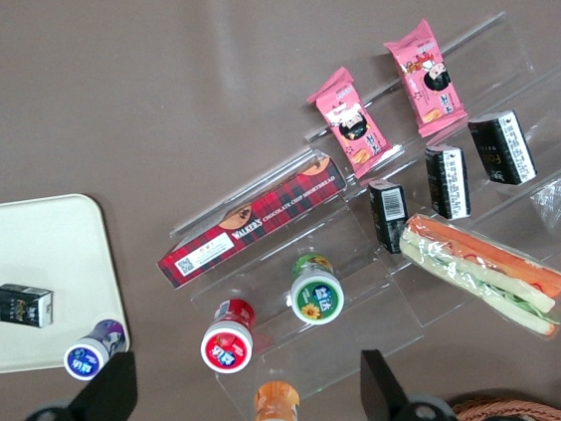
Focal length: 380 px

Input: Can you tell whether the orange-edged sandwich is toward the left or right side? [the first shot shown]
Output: right
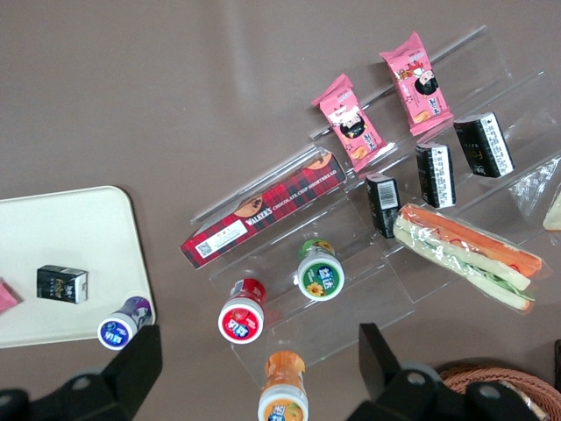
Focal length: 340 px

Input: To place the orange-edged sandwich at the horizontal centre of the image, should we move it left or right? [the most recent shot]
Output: left
